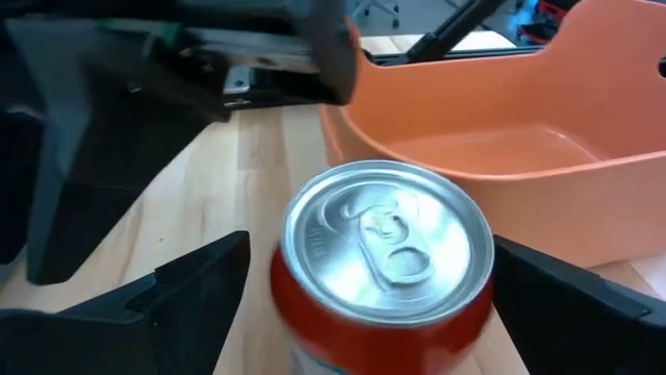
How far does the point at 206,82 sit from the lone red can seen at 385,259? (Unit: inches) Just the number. 3.0
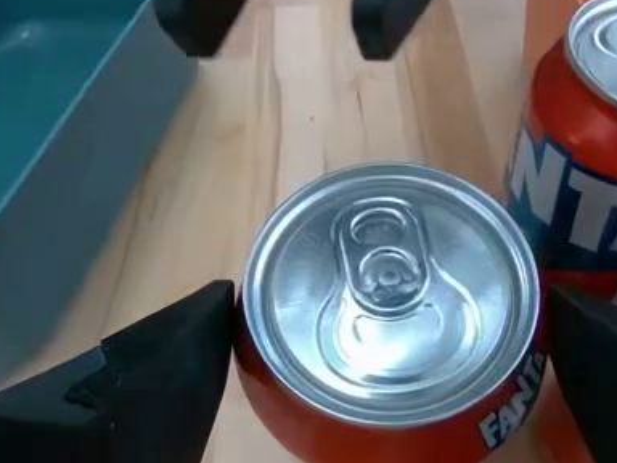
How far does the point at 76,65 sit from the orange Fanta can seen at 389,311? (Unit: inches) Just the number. 11.9
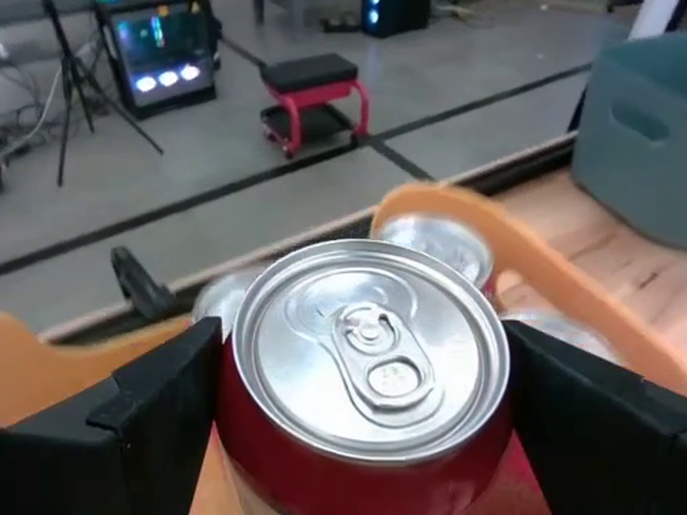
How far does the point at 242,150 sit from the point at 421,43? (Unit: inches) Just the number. 78.4
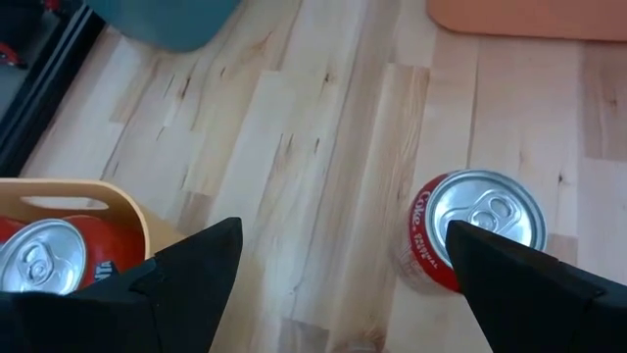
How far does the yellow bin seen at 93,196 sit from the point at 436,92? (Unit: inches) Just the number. 11.9
